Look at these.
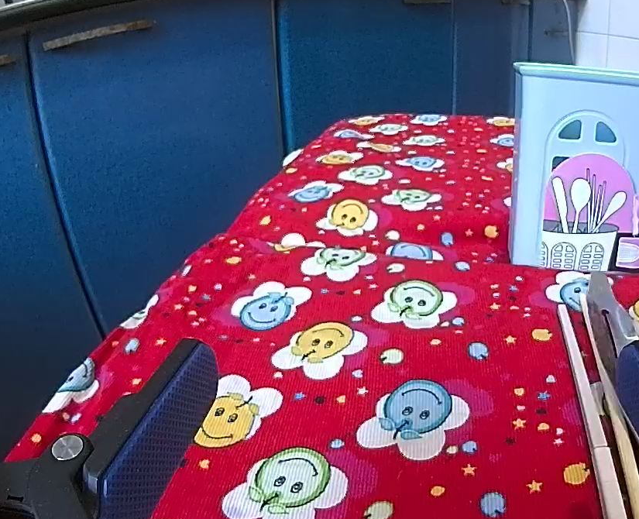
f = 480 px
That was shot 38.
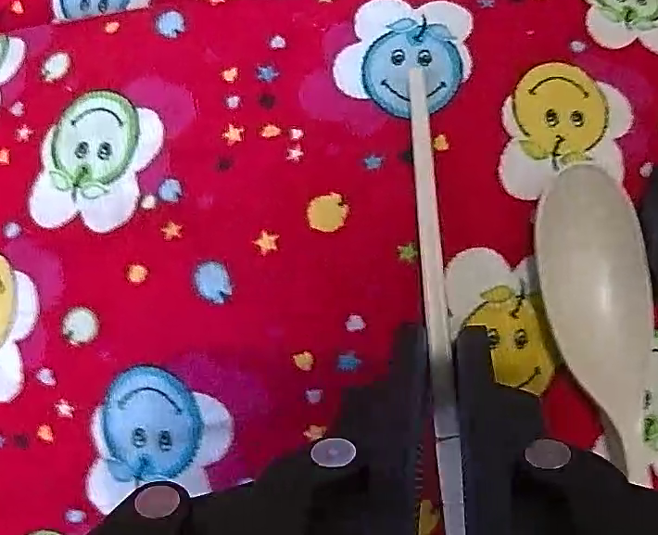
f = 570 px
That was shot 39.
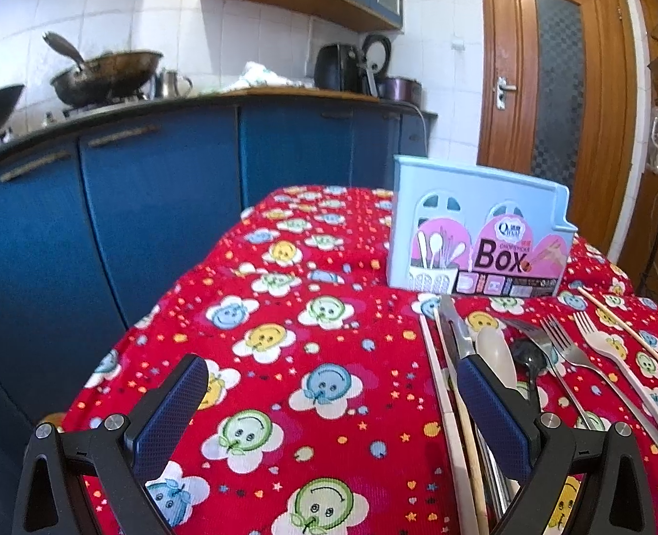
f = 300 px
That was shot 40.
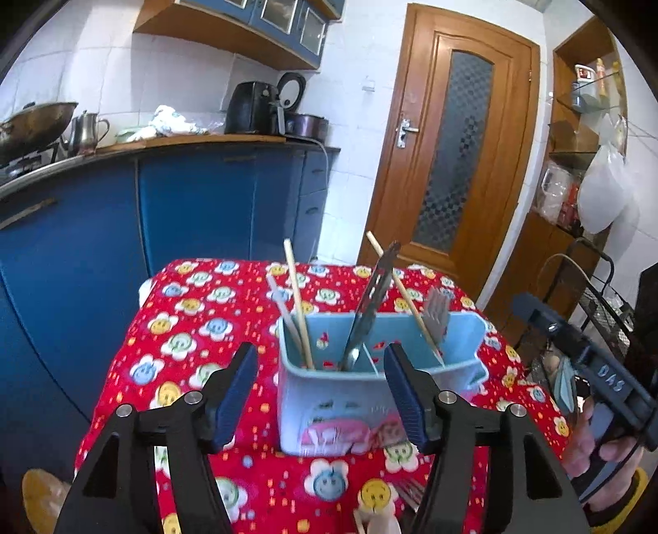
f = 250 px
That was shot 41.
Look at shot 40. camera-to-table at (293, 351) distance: 7.4 inches.
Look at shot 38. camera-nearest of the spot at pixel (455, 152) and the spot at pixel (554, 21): The spot at pixel (455, 152).
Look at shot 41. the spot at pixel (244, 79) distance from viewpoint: 41.4 inches.
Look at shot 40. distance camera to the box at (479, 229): 8.8 inches.
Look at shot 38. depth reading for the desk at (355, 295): 9.7 inches.
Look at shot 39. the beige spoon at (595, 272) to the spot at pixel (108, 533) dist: 4.3 inches.
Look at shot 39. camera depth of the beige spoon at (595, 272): 4.7 inches.
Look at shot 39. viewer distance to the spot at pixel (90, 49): 5.8 inches.
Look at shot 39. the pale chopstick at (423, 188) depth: 5.1 inches.
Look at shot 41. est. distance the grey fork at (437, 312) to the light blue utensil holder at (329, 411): 4.4 inches.
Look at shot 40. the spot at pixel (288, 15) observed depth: 41.9 inches.
